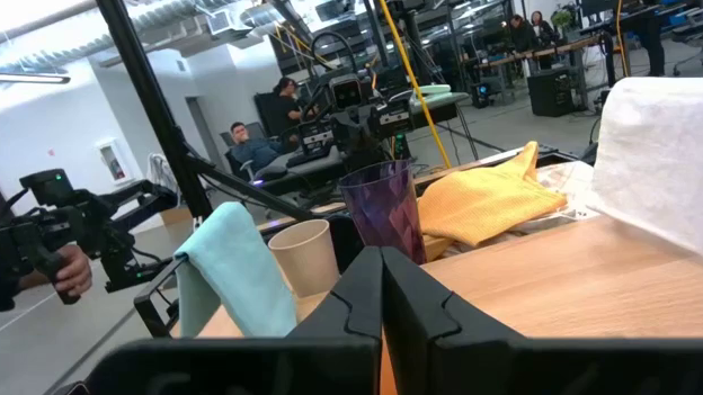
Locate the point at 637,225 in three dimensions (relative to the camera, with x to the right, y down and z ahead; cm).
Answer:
(26.3, 2.6, 33.6)

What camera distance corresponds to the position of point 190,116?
574.8cm

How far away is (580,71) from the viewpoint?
4836 millimetres

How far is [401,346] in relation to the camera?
0.081 meters

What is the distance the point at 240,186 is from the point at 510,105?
6.386m

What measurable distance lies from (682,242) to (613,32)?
17.058 feet

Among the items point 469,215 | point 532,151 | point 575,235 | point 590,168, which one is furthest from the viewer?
point 532,151

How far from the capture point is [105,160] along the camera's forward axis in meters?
5.517

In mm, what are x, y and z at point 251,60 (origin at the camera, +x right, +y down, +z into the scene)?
(-1610, -2218, 5929)

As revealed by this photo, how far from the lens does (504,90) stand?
6104 mm

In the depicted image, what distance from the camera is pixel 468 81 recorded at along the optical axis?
19.512 ft

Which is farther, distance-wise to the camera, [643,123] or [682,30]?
[682,30]

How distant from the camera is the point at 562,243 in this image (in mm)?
385

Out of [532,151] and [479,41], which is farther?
[479,41]

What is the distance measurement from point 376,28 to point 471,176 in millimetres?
1058

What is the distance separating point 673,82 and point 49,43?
6774 millimetres

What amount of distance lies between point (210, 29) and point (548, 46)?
5.047 metres

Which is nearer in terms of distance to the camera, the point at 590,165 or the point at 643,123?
the point at 643,123

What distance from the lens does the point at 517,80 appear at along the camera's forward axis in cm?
606.3

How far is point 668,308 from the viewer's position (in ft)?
0.870

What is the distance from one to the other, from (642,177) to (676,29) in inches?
278.42

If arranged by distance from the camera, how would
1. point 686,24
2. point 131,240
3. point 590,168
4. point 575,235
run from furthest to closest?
1. point 686,24
2. point 131,240
3. point 590,168
4. point 575,235

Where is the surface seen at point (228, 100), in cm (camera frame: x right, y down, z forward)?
(-197.7, -155.1, 588.1)
